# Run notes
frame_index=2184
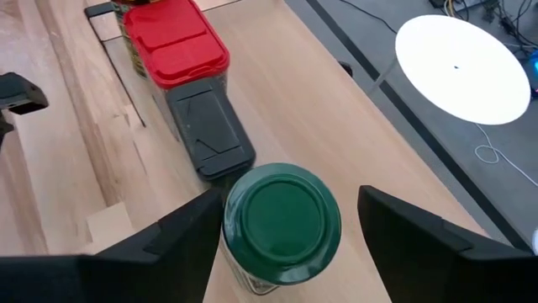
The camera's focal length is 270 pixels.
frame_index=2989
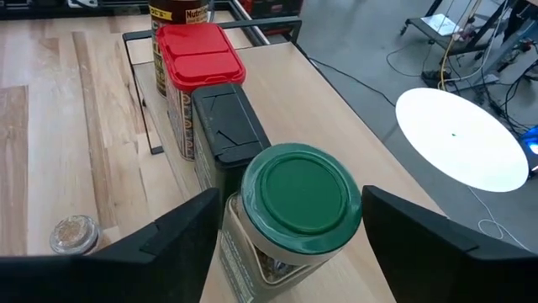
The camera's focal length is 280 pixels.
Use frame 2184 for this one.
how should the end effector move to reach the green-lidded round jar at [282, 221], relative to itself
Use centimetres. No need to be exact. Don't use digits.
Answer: left by one centimetre; down by zero centimetres; back by one centimetre
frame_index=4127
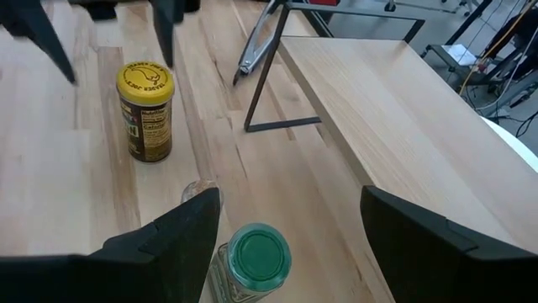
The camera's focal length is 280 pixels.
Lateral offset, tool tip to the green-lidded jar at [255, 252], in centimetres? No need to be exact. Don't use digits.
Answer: left by two centimetres
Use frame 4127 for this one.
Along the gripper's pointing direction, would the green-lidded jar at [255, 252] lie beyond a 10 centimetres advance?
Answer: no
